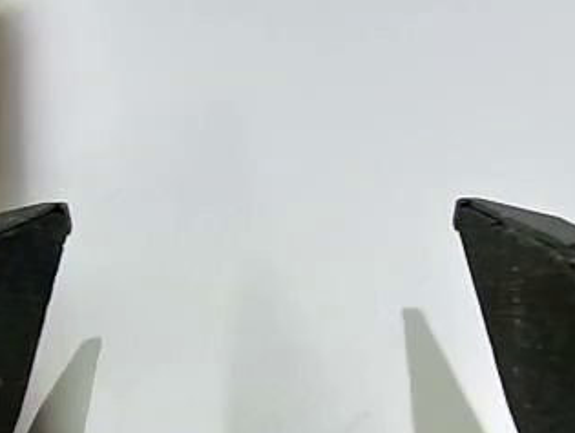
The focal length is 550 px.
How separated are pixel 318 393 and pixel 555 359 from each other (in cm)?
5.8

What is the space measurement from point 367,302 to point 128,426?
0.061 m

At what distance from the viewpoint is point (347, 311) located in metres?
0.131

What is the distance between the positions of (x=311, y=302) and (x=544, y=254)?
0.218 ft

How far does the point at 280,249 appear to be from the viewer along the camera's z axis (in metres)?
0.142

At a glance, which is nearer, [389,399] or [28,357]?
[28,357]

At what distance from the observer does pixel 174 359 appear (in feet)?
0.428

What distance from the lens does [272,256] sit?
0.465ft

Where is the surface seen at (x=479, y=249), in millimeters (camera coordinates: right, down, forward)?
(32, 5, 95)

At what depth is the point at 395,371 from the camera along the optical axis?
0.123 meters

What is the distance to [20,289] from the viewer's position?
0.085 meters

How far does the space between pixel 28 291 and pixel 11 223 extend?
11mm

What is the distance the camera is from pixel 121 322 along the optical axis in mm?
137

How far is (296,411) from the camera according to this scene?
0.397ft

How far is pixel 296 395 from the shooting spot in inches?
4.84

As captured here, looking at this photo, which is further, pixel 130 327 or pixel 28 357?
pixel 130 327

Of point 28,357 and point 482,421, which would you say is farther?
point 482,421

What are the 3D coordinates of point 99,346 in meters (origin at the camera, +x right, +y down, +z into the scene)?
(-0.046, 0.032, 0.134)

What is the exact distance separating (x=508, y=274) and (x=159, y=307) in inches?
3.32

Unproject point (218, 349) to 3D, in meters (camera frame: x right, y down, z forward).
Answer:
(-0.016, 0.031, 0.130)

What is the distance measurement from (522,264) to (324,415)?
0.058 meters
